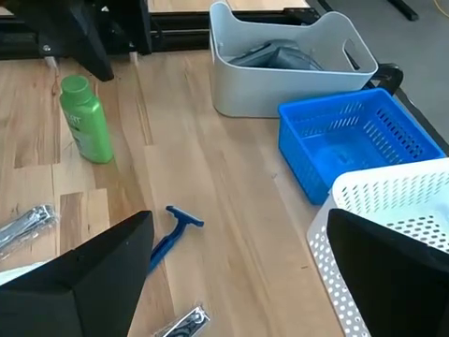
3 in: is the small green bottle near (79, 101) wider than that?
no
